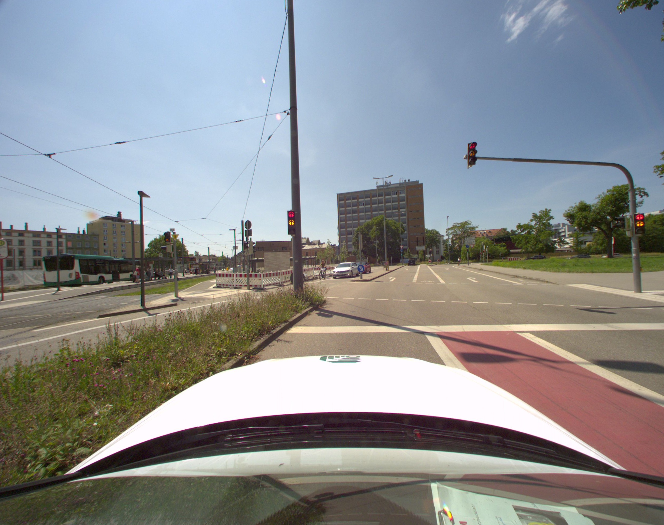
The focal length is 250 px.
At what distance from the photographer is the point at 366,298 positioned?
1014 cm

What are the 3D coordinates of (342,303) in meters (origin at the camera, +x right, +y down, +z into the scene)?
(0.19, 1.53, 9.01)

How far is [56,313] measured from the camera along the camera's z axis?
9960 millimetres

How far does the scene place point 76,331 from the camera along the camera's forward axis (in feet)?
21.4

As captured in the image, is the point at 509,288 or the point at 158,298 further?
the point at 158,298

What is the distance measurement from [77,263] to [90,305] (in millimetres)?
16740

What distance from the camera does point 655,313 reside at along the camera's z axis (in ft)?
21.7

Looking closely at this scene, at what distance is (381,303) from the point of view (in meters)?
8.85

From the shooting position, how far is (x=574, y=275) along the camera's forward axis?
17206 millimetres

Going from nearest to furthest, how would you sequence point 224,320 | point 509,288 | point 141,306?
point 224,320
point 141,306
point 509,288

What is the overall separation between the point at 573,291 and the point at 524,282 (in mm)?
4559

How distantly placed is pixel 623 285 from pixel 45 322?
23.9 metres

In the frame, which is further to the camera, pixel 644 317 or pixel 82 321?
pixel 82 321

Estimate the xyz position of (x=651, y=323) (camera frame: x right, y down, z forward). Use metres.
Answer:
(7.11, 1.40, 5.62)

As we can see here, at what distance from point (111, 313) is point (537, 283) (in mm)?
20528

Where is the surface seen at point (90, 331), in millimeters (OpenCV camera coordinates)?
(-6297, 1775, 6357)

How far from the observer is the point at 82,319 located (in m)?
8.41

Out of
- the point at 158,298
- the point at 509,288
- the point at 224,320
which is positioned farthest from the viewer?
the point at 158,298

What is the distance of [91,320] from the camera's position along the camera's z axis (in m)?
8.05

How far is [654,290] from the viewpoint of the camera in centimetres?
1012

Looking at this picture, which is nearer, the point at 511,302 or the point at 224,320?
the point at 224,320

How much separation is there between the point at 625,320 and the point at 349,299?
767cm

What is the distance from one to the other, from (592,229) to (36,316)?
5983cm
